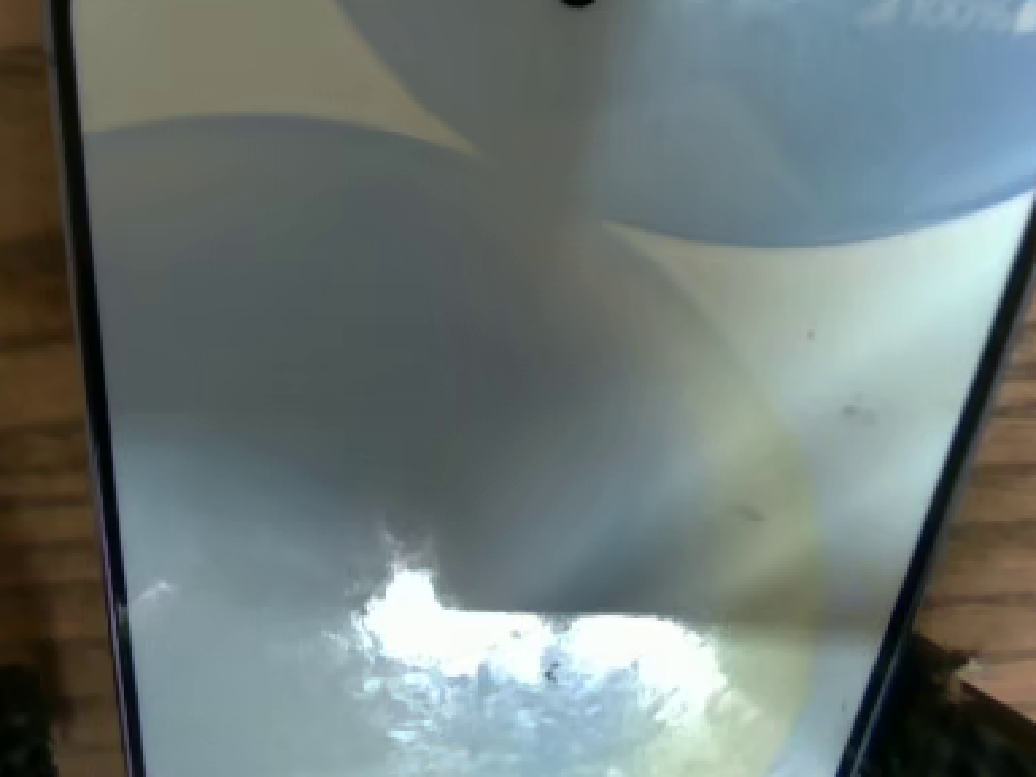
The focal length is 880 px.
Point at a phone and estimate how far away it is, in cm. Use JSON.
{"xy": [565, 198], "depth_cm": 6.5}
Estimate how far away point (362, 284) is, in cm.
6.8
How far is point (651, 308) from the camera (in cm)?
6.8
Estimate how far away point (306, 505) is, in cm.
7.7
